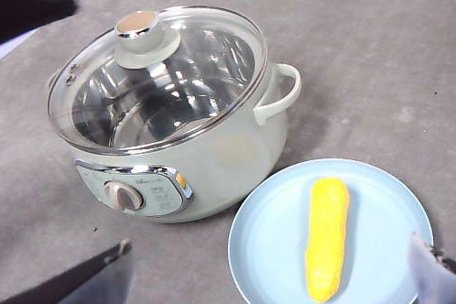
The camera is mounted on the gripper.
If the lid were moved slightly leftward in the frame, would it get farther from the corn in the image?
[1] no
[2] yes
2
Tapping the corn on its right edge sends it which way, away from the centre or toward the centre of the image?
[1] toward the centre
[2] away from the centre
1
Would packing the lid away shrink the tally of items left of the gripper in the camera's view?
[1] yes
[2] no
1
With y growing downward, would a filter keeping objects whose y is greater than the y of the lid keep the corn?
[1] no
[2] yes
2
